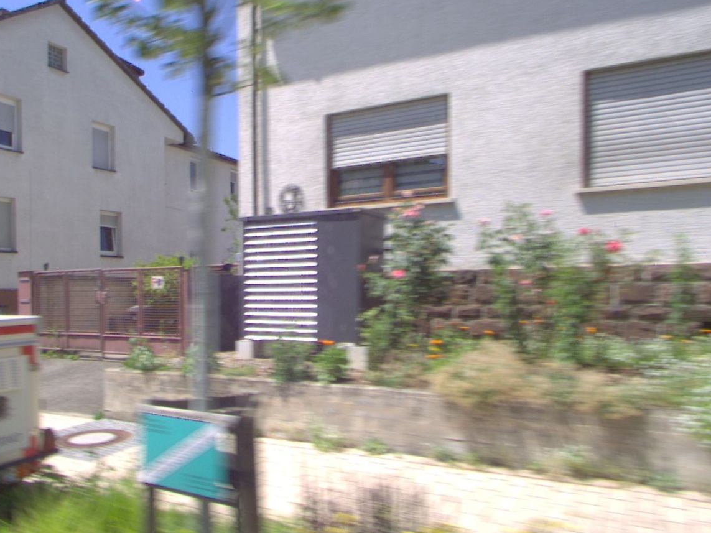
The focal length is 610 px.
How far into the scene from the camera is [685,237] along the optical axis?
568 centimetres

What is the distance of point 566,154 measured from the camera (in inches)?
297

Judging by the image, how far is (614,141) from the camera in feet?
24.3

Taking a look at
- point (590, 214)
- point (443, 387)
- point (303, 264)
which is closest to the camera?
point (443, 387)

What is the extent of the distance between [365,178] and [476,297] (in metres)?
2.29

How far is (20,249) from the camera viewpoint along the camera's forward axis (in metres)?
16.4

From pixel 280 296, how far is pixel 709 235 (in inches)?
181

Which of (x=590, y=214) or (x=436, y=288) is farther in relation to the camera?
(x=590, y=214)

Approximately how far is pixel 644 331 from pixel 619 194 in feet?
4.84

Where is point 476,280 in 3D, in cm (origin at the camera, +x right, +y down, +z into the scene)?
(147, 18, 783)

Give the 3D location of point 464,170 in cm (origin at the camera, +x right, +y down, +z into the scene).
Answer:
(133, -116, 799)

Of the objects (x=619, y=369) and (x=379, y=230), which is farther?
(x=379, y=230)

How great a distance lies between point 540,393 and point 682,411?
91 centimetres

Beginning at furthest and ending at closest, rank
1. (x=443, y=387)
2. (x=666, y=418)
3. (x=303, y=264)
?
(x=303, y=264) > (x=443, y=387) > (x=666, y=418)

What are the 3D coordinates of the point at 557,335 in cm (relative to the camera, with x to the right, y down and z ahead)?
(193, 66, 620)

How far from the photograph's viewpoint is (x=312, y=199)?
29.2 feet

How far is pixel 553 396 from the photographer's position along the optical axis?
15.8 feet

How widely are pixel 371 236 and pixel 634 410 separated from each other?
126 inches

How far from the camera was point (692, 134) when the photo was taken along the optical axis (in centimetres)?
710

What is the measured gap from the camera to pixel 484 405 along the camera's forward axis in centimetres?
496

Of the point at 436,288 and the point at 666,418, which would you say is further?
the point at 436,288

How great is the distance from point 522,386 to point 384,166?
4.36 meters

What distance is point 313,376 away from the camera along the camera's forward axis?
19.6 feet
